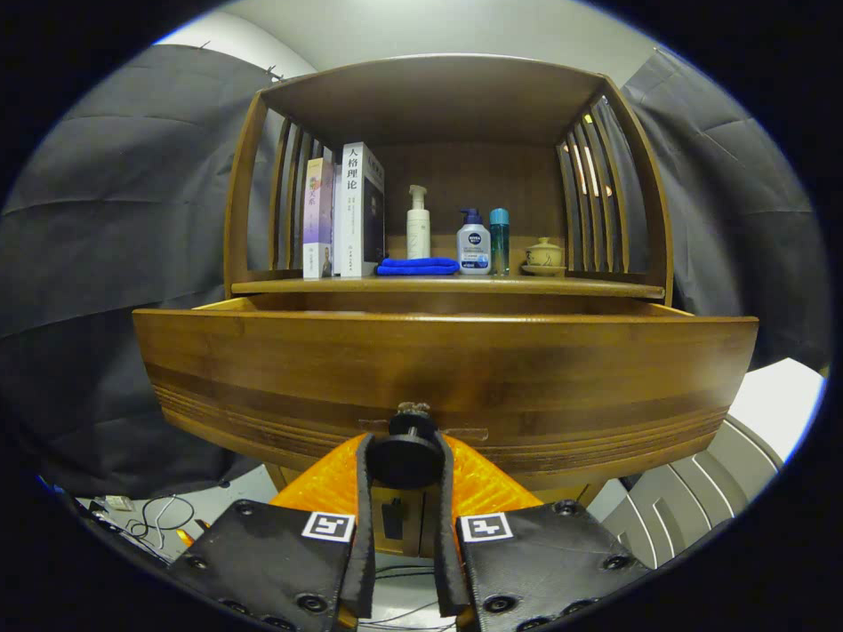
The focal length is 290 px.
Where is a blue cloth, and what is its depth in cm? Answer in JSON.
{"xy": [397, 266], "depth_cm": 52.1}
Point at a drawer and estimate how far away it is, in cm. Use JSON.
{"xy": [579, 384], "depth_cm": 14.1}
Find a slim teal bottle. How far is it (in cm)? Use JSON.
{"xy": [500, 220], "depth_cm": 54.1}
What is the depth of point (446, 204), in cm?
64.6
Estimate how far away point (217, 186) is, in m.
0.781
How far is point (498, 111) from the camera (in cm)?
40.3
